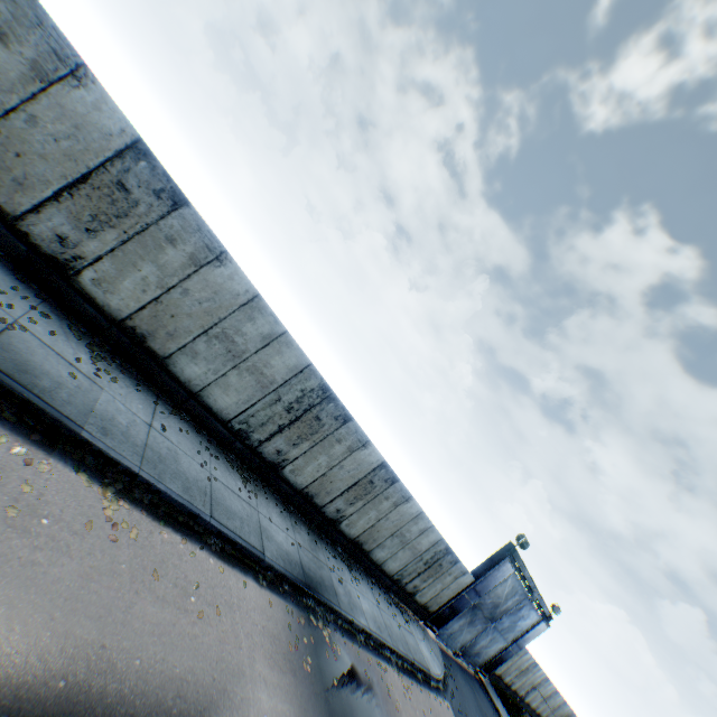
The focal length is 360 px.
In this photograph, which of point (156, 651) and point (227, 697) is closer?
point (156, 651)

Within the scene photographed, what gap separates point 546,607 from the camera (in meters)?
24.1

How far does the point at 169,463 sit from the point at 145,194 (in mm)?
5482

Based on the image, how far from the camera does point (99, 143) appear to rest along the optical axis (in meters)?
6.66

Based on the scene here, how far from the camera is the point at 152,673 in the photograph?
459 centimetres

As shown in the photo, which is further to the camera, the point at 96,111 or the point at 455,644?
the point at 455,644

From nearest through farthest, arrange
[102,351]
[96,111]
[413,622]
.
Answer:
1. [96,111]
2. [102,351]
3. [413,622]

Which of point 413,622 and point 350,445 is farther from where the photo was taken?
point 413,622

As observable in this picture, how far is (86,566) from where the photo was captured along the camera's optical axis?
185 inches

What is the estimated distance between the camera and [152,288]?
7.94 meters

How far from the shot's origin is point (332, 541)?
1330 centimetres

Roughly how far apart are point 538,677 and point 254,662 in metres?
35.5

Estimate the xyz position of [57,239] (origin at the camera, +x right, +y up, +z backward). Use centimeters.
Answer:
(-589, 233, -702)

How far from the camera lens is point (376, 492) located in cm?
1322

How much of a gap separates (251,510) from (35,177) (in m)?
8.37

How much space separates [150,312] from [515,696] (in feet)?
131

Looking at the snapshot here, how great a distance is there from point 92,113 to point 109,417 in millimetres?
5504

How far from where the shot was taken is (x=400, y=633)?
1393 cm

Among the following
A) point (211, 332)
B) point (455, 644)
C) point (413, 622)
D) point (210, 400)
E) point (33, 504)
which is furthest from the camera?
point (455, 644)

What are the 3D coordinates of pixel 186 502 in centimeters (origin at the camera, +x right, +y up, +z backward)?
(-340, -285, -709)

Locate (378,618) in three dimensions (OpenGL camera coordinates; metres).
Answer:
(0.69, -9.23, -12.70)

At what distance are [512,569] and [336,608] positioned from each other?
13.4 m

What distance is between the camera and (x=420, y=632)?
16703 mm
